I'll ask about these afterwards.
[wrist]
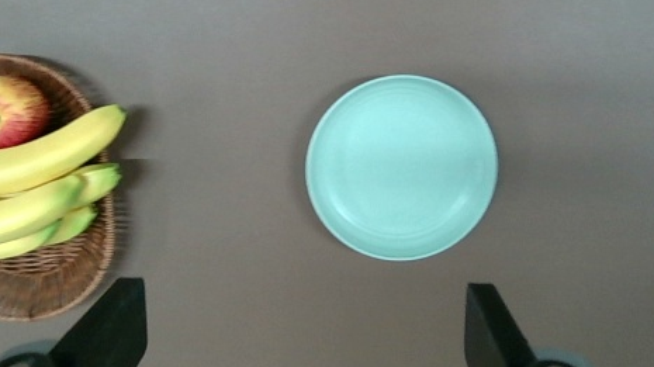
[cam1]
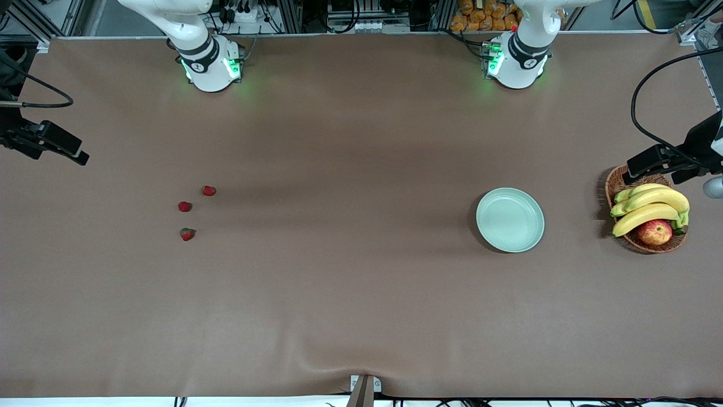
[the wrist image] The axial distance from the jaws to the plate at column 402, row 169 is 421 millimeters.
